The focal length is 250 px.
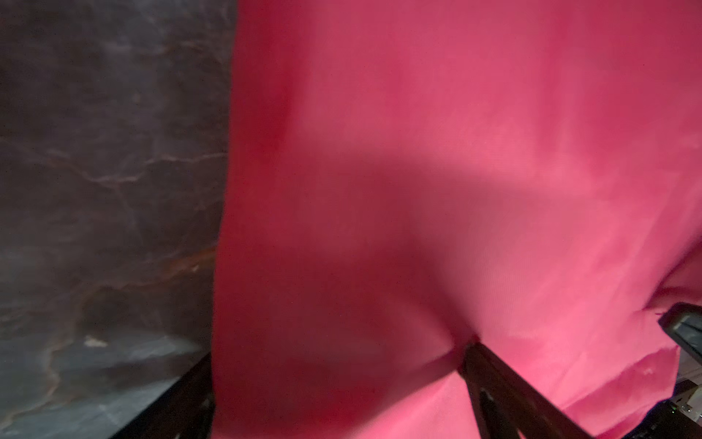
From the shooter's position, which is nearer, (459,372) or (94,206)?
(94,206)

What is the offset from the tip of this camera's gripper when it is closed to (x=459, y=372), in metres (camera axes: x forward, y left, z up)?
(0.016, -0.050, -0.016)

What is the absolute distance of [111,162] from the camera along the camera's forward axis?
2.66 inches

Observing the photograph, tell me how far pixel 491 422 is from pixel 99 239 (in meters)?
0.133

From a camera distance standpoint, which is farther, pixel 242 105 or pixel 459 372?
pixel 459 372

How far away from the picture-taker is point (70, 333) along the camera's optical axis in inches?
3.08

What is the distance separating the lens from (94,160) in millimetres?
66

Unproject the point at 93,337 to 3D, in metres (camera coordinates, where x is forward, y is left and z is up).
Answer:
(0.081, 0.084, -0.037)

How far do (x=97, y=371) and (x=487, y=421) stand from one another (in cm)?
13.3

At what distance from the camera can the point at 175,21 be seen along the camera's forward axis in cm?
6.2

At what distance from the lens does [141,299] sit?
82 millimetres

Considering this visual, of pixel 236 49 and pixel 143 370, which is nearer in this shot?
pixel 236 49

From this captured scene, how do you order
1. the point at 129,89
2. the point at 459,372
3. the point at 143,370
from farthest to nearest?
the point at 459,372 → the point at 143,370 → the point at 129,89

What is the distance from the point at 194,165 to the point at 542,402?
0.379 feet

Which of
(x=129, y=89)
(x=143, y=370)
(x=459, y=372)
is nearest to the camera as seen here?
(x=129, y=89)

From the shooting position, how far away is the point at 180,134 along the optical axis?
0.070m

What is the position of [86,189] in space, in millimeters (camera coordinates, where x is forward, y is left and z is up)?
(68, 72, 7)

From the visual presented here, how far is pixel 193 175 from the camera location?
75 mm

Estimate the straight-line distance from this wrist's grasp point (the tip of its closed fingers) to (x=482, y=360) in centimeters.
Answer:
4.7

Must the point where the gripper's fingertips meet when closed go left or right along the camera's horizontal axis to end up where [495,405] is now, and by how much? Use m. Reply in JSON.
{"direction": "right", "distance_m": 0.046}

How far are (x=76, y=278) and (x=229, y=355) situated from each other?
0.168ft

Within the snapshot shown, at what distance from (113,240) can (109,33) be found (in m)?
0.052

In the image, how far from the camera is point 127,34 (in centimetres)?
6.0

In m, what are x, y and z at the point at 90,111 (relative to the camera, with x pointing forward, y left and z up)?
(0.063, 0.066, 0.025)

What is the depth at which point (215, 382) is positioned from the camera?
0.083m

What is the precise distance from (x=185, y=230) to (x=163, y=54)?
0.046 meters
